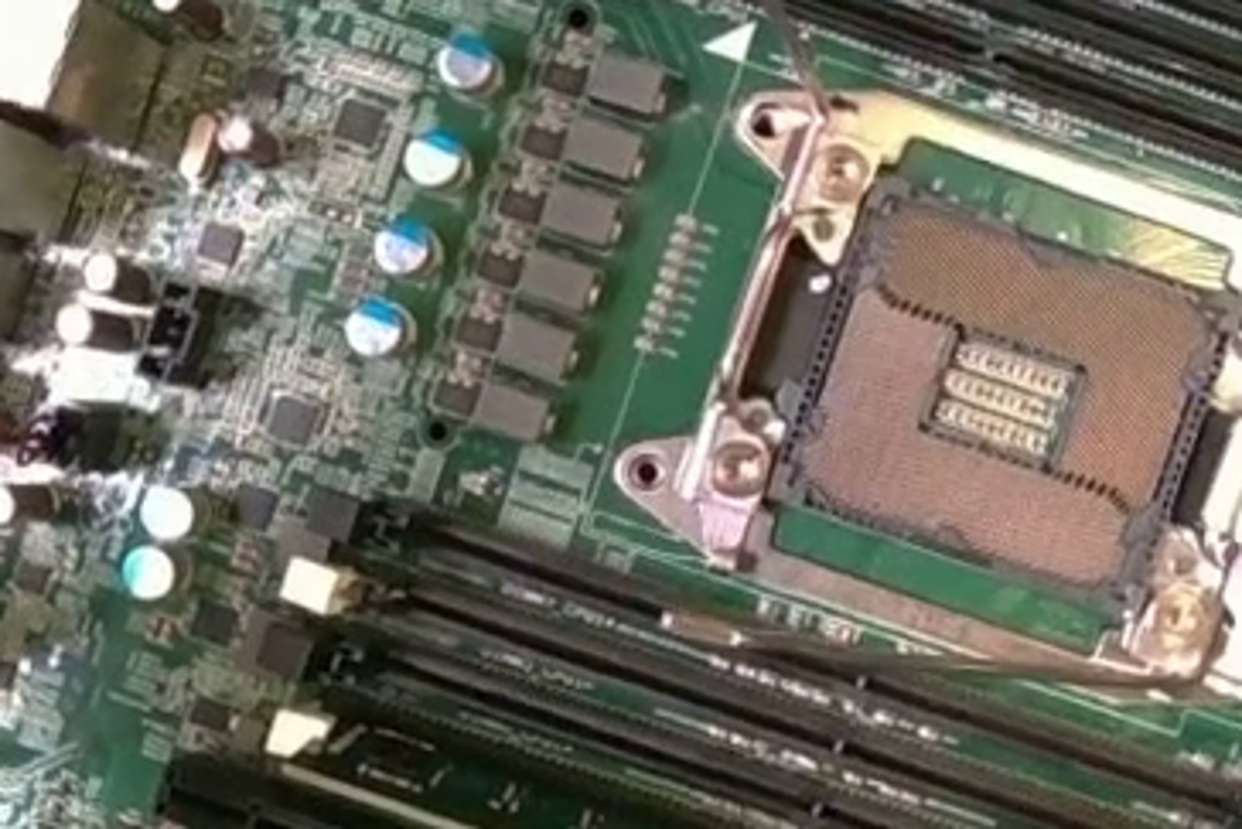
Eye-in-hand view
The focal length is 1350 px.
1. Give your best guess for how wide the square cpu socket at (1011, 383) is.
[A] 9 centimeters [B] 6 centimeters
B
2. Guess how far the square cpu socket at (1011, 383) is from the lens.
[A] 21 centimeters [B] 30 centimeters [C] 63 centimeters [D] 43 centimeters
A
